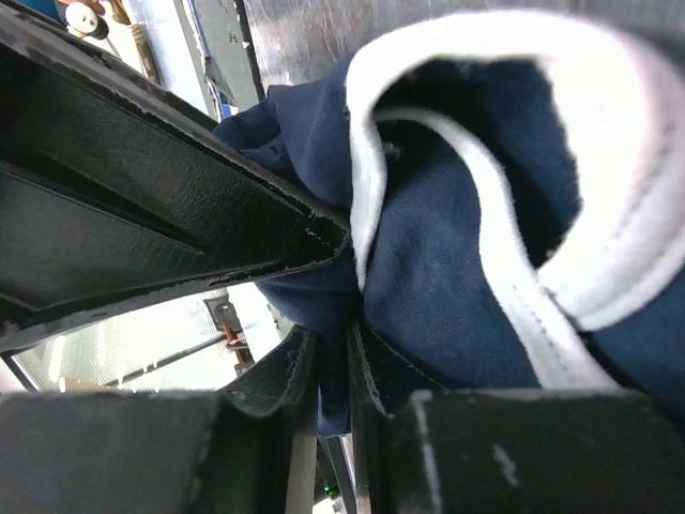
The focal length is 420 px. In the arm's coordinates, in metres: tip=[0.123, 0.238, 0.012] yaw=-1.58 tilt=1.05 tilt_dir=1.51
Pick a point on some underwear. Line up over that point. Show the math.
Underwear: at (471, 268)
Going straight down, the gripper lands at: (344, 312)
Offset right in the image ~ 0.045 m
Offset up in the image ~ 0.067 m
Image right, in the arm's axes = (cos(yaw), sin(yaw)) = (cos(-1.58), sin(-1.58)) = (-0.009, -1.000)
Image up, in the arm's axes = (-sin(yaw), cos(yaw)) = (1.000, -0.009)
Move = offset right * image right + offset up * image up = 0.045 * (-0.009, -1.000) + 0.067 * (1.000, -0.009) = (0.067, -0.046) m
Target = tip + move = (0.123, 0.238) + (0.067, -0.046) = (0.190, 0.192) m
Length of the move = sqrt(0.067**2 + (-0.046)**2) = 0.081 m
Lined up before the move (within 0.02 m)? 0.081 >= 0.02, so no
